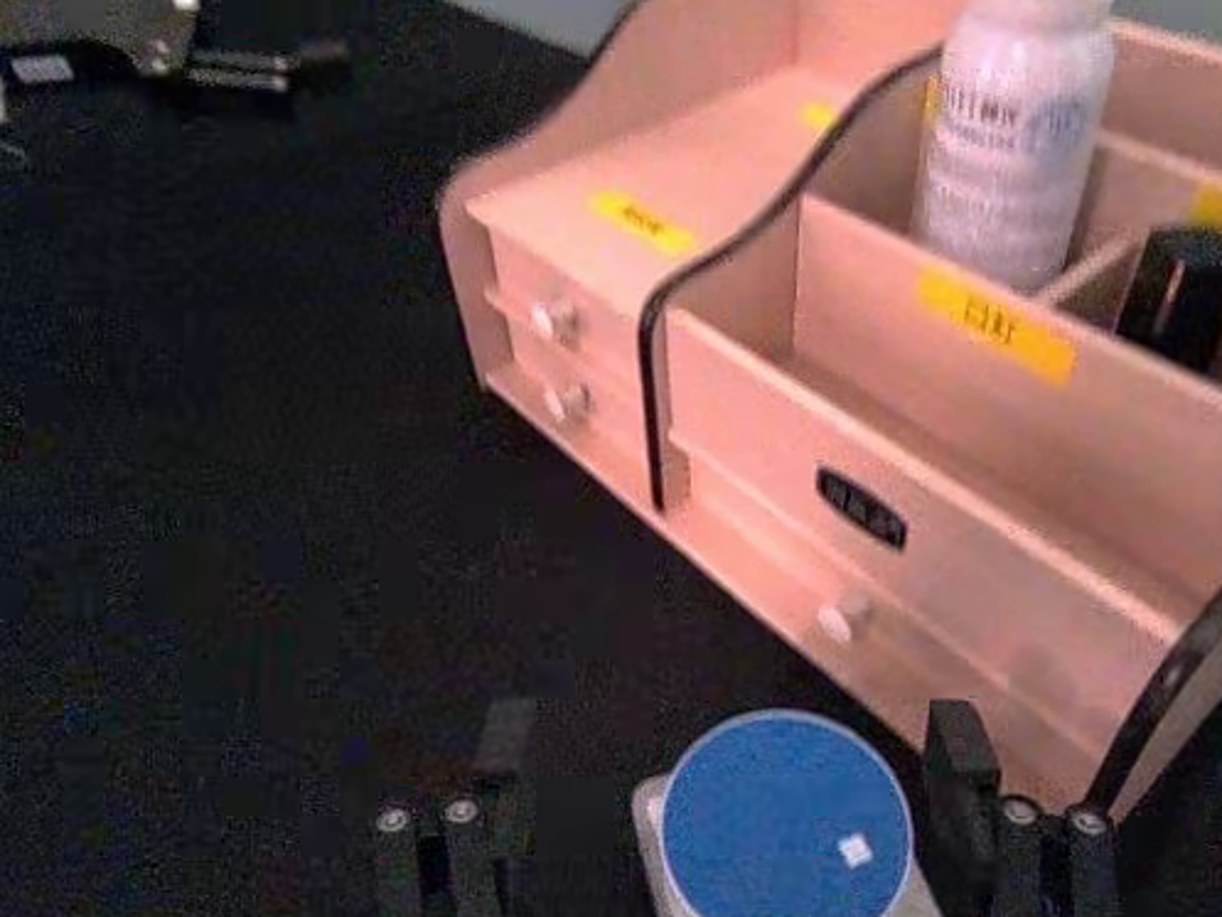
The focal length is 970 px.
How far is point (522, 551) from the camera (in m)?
0.34
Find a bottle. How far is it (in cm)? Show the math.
Location: (1024, 74)
Opposite edges: (942, 57), (1105, 95)
Apparent span = sqrt((1105 - 942)^2 + (95 - 57)^2) = 167 px
Real span: about 4.3 cm
Distance from the camera = focal length * real span / apparent span = 970 * 4.3 / 167 = 25.0 cm
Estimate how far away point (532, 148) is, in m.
0.36
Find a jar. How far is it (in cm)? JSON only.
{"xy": [785, 822], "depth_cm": 19.4}
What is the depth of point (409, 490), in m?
0.36
